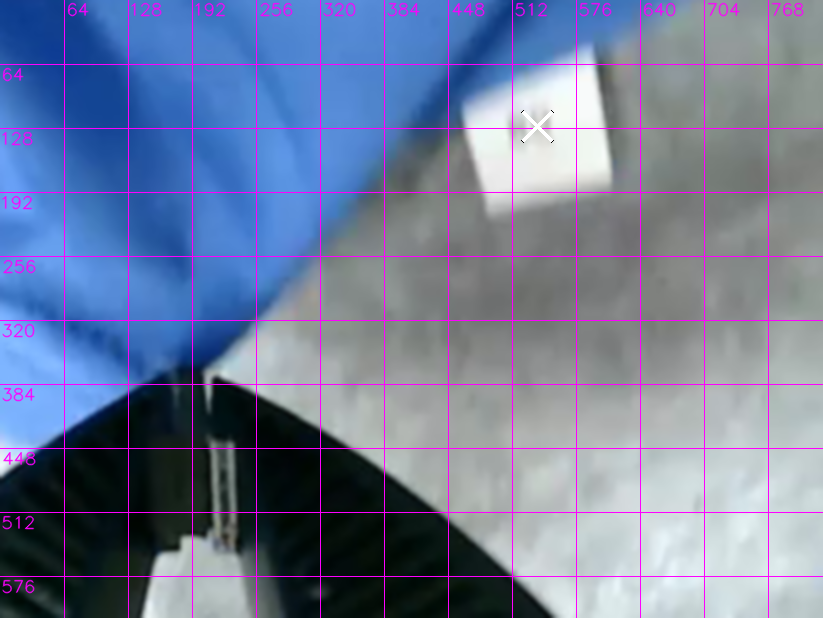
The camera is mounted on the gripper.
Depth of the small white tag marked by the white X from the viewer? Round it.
approximately 14 cm
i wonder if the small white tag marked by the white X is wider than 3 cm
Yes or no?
no
